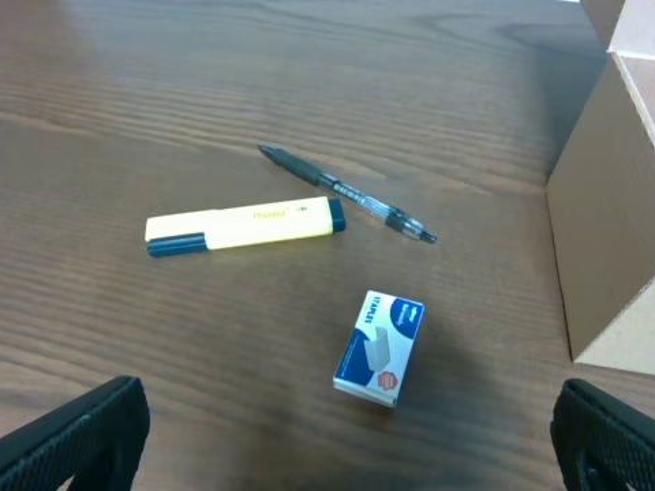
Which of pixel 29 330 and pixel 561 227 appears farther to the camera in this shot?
pixel 561 227

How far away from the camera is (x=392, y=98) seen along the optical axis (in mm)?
370

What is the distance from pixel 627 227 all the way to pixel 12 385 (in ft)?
0.965

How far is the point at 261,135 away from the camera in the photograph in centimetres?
33.9

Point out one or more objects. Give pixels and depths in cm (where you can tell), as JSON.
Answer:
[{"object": "dark brown wooden table", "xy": [73, 96], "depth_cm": 37.3}, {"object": "slim black-and-clear ballpoint pen", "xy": [374, 207]}, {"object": "small blue-and-white staple box", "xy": [381, 347], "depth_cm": 21.2}, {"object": "dark blue cap", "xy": [178, 246], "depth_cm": 26.1}]

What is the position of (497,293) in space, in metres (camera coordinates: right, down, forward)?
(0.097, 0.028, 0.248)

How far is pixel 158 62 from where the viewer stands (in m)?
0.408

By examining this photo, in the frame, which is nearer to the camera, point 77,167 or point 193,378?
point 193,378

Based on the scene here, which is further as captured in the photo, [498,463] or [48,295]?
[48,295]

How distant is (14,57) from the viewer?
41.2 centimetres

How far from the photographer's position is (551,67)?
402mm

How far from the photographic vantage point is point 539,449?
196 mm

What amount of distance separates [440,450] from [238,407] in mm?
96

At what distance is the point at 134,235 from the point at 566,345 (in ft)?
0.846

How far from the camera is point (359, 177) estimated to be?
309mm

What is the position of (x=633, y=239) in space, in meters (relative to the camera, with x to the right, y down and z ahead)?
(0.128, -0.003, 0.178)

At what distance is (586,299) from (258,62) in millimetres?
334

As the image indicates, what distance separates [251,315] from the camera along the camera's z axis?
0.242 metres
